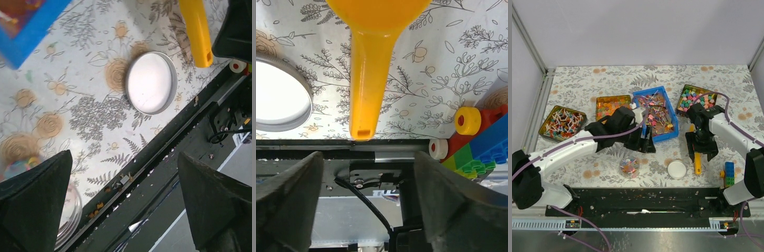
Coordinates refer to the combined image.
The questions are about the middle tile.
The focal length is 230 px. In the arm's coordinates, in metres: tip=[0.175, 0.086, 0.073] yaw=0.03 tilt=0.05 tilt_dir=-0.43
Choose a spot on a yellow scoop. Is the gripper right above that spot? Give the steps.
Yellow scoop: pixel (371, 73)
Going straight down, the gripper lands at: (366, 112)
Offset right in the image ≈ 0.004 m
Offset up in the image ≈ 0.036 m
Image right, in the arm's axes = (cos(yaw), sin(yaw)) = (cos(0.03), sin(0.03)) = (1.000, 0.030)
Image up, in the arm's axes = (-sin(yaw), cos(yaw)) = (-0.030, 1.000)
Move = offset right * image right + offset up * image up = 0.004 * (1.000, 0.030) + 0.036 * (-0.030, 1.000) = (0.003, 0.036) m
New position = tip + move = (0.175, 0.086) + (0.003, 0.036) = (0.178, 0.122) m
Distance to move = sqrt(0.003^2 + 0.036^2) = 0.036 m
Lined up (within 0.02 m)? 0.036 >= 0.02, so no
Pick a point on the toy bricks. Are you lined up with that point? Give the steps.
Toy bricks: pixel (507, 134)
Going straight down, the gripper lands at: (366, 112)
Offset right in the image ≈ 0.111 m
Offset up in the image ≈ -0.016 m
Image right, in the arm's axes = (cos(yaw), sin(yaw)) = (cos(0.03), sin(0.03)) = (1.000, 0.030)
Image up, in the arm's axes = (-sin(yaw), cos(yaw)) = (-0.030, 1.000)
Move = offset right * image right + offset up * image up = 0.111 * (1.000, 0.030) + (-0.016) * (-0.030, 1.000) = (0.111, -0.013) m
New position = tip + move = (0.175, 0.086) + (0.111, -0.013) = (0.286, 0.073) m
Distance to move = sqrt(0.111^2 + (-0.013)^2) = 0.112 m
Lined up (within 0.02 m)? 0.112 >= 0.02, so no
